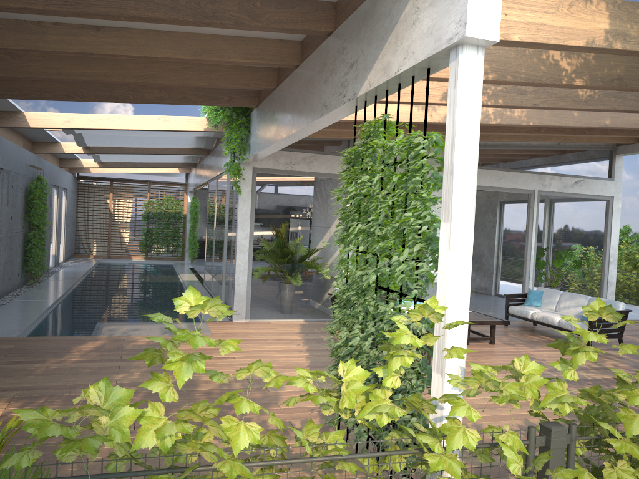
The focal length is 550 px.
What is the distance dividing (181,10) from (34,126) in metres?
6.43

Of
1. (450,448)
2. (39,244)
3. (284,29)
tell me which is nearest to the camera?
(450,448)

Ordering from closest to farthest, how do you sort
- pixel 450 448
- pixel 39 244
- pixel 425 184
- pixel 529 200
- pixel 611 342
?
pixel 450 448, pixel 425 184, pixel 611 342, pixel 529 200, pixel 39 244

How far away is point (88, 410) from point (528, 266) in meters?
10.7

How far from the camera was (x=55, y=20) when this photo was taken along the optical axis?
5131mm

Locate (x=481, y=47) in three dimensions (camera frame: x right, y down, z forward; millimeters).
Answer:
(838, -993, 2864)

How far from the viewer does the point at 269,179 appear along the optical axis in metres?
9.58

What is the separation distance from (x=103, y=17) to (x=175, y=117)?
603 cm

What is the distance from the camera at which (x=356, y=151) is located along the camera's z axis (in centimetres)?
430

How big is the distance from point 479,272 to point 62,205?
13.9 m

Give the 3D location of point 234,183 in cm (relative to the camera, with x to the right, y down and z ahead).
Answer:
(-139, -92, 902)

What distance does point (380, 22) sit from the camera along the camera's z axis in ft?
12.4

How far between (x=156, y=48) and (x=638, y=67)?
5.02m

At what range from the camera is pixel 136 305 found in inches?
437

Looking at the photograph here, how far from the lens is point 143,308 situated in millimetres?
10837

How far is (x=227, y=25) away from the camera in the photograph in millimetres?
4575

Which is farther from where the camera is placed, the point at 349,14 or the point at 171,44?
the point at 171,44

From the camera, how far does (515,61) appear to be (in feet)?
17.9

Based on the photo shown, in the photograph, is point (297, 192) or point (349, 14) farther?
point (297, 192)

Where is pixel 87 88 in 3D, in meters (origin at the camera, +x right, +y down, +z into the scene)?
(-3.10, -2.02, 7.38)

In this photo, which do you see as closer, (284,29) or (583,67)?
(284,29)

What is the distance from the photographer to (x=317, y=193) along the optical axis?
388 inches

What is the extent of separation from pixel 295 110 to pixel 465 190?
3.40m
